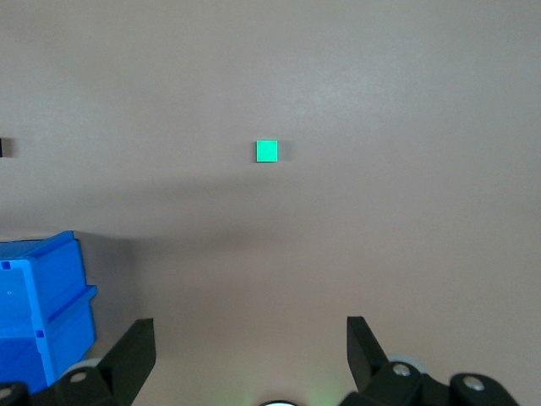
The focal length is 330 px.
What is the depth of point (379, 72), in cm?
55.0
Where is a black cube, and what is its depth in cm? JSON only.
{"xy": [0, 148], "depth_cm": 59.1}
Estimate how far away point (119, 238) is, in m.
0.627
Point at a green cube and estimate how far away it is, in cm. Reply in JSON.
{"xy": [268, 151], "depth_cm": 55.1}
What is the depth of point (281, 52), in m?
0.547
